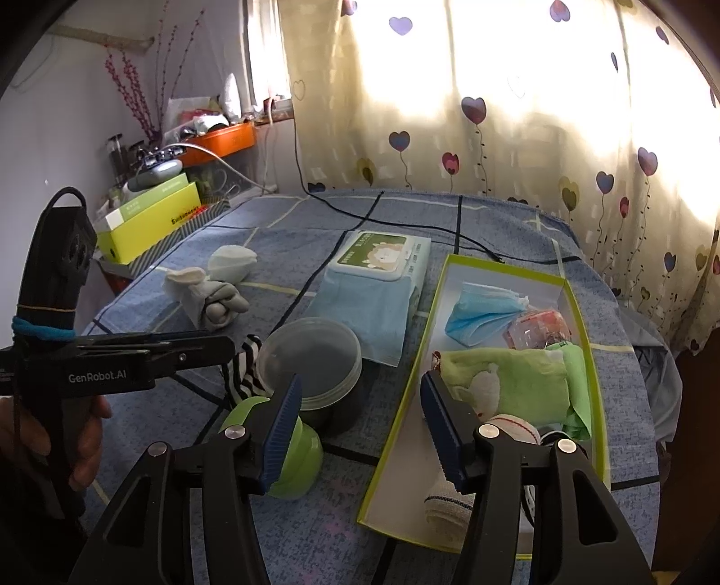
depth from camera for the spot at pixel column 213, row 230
Around 49.7 centimetres.

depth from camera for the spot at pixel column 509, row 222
Around 40.8 centimetres.

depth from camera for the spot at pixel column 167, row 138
Around 56.0 centimetres.

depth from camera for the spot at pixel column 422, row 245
Around 28.1 centimetres.

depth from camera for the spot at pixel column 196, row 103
Around 54.8 centimetres.

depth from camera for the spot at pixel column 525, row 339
Around 21.6 centimetres.

